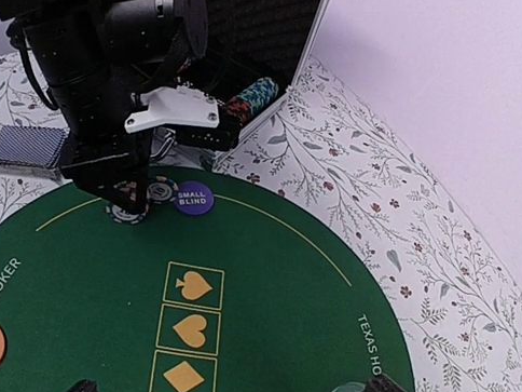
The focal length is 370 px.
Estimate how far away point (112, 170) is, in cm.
27.0
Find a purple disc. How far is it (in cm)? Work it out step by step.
Pixel: (195, 200)
Opposite edges: (177, 193), (212, 205)
Size in pixels = √((212 - 177)² + (205 - 193)²) = 37 px
Actual size ≈ 4.1 cm
Distance from the camera = focal length · actual size / size in pixels = 370 · 4.1 / 37 = 41.0 cm
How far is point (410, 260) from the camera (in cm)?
43.2
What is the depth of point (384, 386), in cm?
8.1
